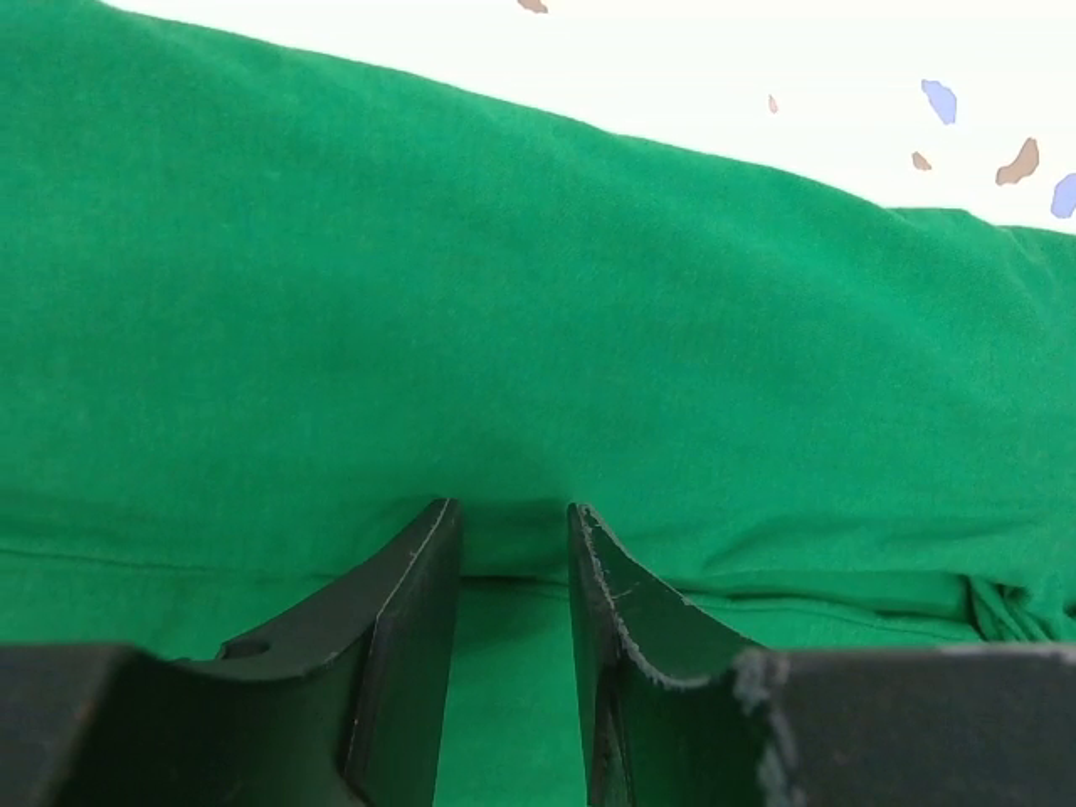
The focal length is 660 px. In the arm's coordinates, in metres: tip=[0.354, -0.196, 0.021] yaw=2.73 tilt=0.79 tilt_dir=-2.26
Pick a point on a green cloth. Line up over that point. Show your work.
Green cloth: at (320, 295)
Going straight down, the gripper lands at: (508, 512)
Error right in the image ~ -0.040 m
Error up in the image ~ 0.048 m
Image right, in the arm's axes = (cos(yaw), sin(yaw)) = (cos(2.73), sin(2.73)) = (-0.916, 0.400)
Image up, in the arm's axes = (-sin(yaw), cos(yaw)) = (-0.400, -0.916)
Move = error right * image right + error up * image up = -0.040 * (-0.916, 0.400) + 0.048 * (-0.400, -0.916) = (0.017, -0.060) m
Goal = tip + move = (0.354, -0.196) + (0.017, -0.060) = (0.371, -0.256) m
Distance to move = sqrt(0.017**2 + (-0.060)**2) = 0.062 m
Lined up already (within 0.02 m)? 0.062 >= 0.02, so no
